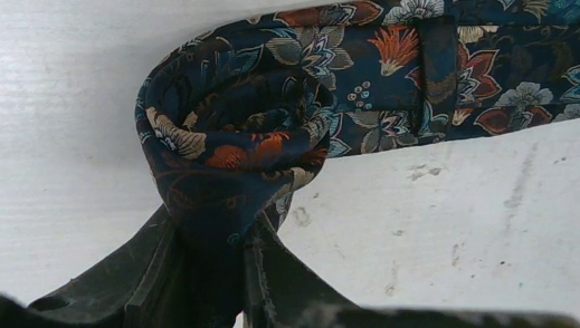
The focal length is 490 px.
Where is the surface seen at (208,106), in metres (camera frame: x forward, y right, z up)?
(0.159, -0.027, 0.019)

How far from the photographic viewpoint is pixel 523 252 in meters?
0.272

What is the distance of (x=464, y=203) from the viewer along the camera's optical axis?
0.244 meters

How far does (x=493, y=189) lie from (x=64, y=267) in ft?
0.662

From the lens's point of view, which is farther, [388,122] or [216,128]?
[388,122]

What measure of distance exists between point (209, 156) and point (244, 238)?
22 millimetres

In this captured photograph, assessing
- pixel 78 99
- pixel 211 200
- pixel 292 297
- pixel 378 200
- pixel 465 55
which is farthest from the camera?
pixel 378 200

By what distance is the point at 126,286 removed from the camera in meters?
0.081

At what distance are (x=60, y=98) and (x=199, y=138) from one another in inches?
3.11

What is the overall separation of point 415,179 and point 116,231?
0.442 ft

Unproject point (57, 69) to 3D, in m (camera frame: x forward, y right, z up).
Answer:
(0.161, -0.082, 0.033)

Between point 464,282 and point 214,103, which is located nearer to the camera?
point 214,103

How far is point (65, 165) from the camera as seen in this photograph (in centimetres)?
17.8

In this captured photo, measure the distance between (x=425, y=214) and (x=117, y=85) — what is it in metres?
0.154

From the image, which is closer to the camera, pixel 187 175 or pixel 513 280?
pixel 187 175

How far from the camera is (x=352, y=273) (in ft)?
0.807

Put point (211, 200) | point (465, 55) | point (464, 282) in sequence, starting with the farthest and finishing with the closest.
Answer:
point (464, 282) → point (465, 55) → point (211, 200)

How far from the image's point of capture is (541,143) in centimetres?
24.0

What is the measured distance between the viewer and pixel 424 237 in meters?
0.247

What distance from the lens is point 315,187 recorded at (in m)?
0.216

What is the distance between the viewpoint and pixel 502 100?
205 millimetres

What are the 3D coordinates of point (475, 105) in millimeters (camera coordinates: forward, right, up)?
(202, 73, 24)

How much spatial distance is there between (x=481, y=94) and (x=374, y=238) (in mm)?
82
